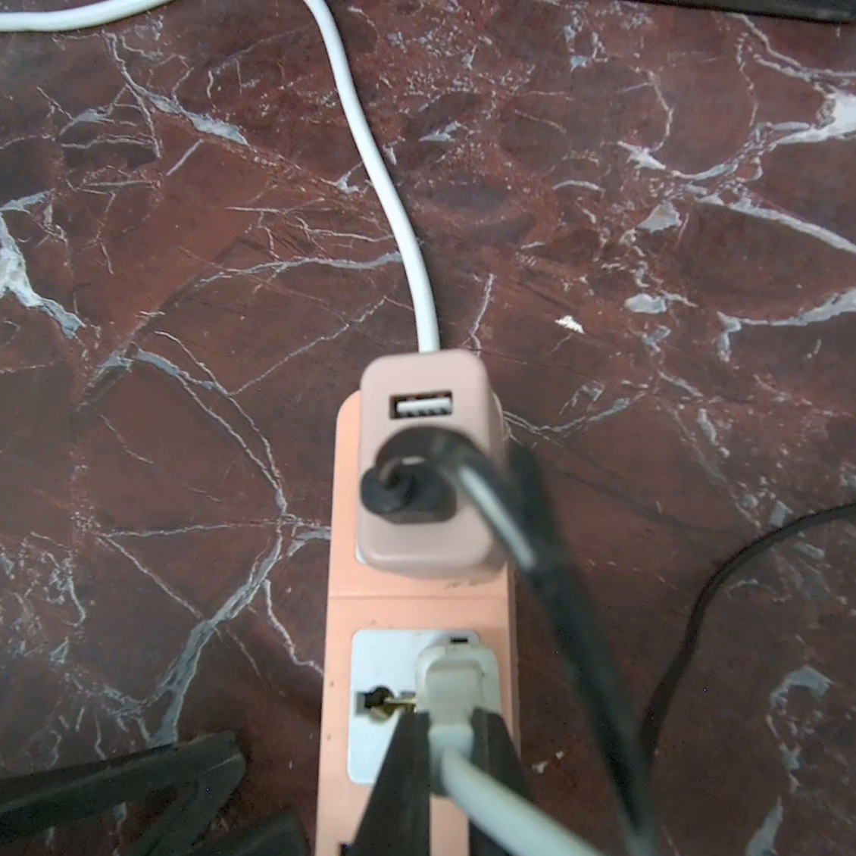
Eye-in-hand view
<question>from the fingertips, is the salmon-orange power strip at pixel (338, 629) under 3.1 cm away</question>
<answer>no</answer>
